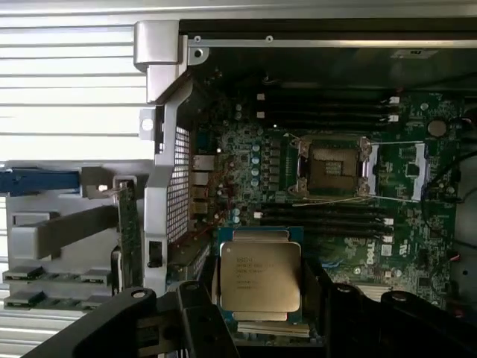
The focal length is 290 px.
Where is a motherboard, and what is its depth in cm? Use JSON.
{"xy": [338, 164], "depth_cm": 34.6}
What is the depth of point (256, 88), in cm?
34.9
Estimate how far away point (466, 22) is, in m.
0.188
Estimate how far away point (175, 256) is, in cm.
27.5
